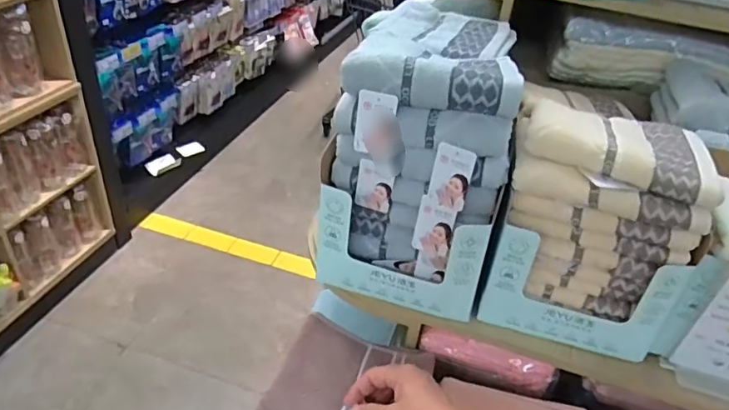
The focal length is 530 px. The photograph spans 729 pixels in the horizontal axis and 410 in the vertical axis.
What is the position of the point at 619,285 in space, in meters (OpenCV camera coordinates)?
(0.284, 0.090, 0.587)

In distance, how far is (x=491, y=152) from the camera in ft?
1.794

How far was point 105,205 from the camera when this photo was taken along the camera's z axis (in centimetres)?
212.8

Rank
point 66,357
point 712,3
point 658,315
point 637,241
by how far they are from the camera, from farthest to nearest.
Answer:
point 66,357 → point 712,3 → point 658,315 → point 637,241

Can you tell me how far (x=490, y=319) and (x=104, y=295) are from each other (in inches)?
70.26

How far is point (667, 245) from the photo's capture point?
53.0cm

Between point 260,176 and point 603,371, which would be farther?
point 260,176

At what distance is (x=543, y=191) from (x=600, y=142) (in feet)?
0.242

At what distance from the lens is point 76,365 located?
1.847m

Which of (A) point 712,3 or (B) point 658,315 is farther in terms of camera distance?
(A) point 712,3

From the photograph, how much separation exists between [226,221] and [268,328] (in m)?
0.676

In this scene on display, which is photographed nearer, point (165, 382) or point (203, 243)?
point (165, 382)

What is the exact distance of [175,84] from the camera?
2.516 m

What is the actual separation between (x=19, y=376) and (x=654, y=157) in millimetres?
2007

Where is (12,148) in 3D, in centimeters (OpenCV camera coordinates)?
(-107.2, -17.1, 165.4)

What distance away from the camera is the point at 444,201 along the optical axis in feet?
1.880

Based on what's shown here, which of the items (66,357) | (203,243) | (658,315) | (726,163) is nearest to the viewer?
(658,315)

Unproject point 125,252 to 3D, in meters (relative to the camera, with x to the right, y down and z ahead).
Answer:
(-1.018, 0.200, 2.306)

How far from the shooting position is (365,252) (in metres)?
0.668

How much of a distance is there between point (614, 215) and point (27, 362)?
1.978m

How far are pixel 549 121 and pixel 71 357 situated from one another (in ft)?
6.166

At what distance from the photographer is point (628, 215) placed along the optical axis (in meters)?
0.525

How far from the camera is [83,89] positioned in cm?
181.9
